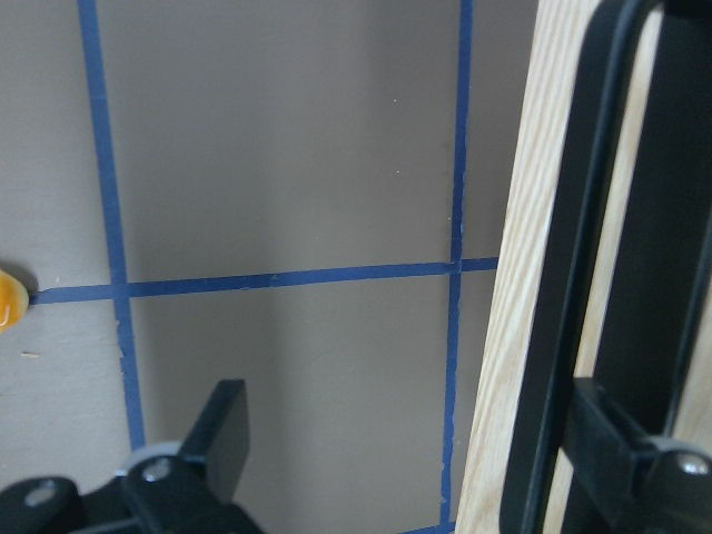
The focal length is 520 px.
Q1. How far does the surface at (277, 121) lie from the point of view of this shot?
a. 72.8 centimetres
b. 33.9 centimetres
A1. b. 33.9 centimetres

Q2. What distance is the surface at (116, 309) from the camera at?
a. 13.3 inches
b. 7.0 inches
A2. a. 13.3 inches

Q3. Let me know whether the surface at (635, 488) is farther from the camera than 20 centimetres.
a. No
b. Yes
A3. a. No

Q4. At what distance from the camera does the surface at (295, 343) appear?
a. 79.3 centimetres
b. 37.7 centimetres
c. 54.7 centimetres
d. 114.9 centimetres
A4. b. 37.7 centimetres

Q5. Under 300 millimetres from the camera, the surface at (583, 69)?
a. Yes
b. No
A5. a. Yes

